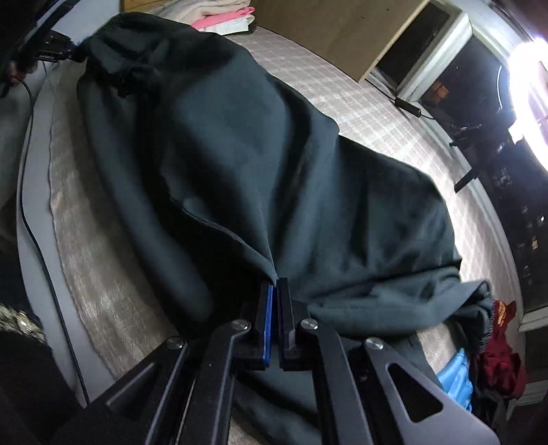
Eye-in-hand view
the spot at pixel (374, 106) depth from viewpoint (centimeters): 37.6
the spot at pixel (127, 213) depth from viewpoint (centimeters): 12.5
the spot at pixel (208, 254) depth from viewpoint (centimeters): 13.2
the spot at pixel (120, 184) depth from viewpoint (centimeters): 12.8
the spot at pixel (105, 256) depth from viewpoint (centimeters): 14.2
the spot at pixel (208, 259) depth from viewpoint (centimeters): 13.1
